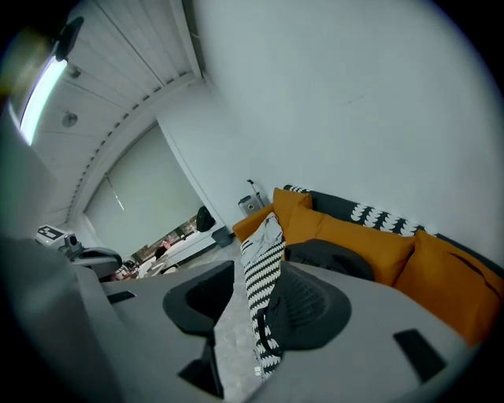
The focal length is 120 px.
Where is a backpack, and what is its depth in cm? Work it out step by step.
Position in the image: (205, 221)
Opposite edges: (197, 212), (209, 229)
Size in pixels = √((209 − 197)² + (229 − 212)²) = 21 px
Real size ≈ 43.2 cm
Depth = focal length × real size ÷ size in pixels = 120 × 43.2 ÷ 21 = 246.9 cm
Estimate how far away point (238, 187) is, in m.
2.249
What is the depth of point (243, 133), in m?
1.691
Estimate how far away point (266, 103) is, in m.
0.739
